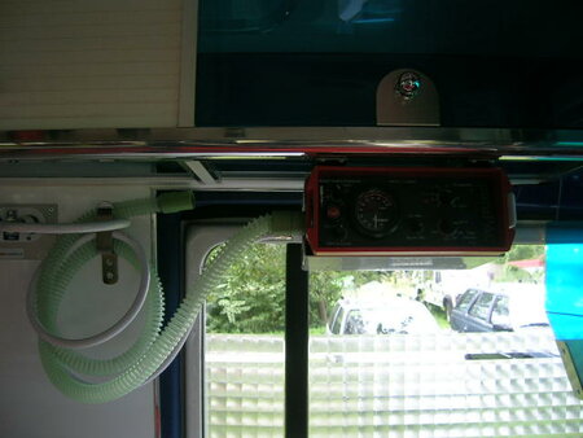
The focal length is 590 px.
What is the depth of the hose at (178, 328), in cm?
77.0
